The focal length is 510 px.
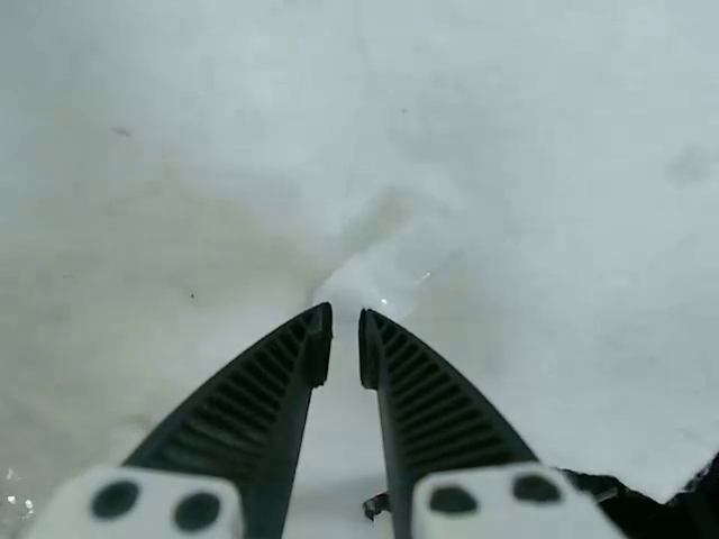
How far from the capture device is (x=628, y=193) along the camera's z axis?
0.461 ft

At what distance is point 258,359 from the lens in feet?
0.36

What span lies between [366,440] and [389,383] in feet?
0.42

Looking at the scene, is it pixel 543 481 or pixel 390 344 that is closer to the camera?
pixel 543 481

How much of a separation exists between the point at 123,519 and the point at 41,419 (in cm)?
16.2

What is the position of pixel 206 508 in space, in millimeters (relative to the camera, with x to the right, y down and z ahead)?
(-23, 34, 73)

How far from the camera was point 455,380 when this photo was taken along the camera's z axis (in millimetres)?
104

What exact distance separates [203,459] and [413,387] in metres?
0.04

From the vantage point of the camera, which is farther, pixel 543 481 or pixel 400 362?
pixel 400 362

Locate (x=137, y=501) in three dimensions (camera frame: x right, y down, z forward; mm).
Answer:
(-33, 33, 72)

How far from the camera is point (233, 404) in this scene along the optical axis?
98 millimetres

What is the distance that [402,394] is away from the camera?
0.337ft

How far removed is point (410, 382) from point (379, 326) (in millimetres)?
24

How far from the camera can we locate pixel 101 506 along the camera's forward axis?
0.236ft

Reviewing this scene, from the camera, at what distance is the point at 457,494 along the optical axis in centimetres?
7.6

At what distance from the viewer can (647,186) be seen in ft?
0.46
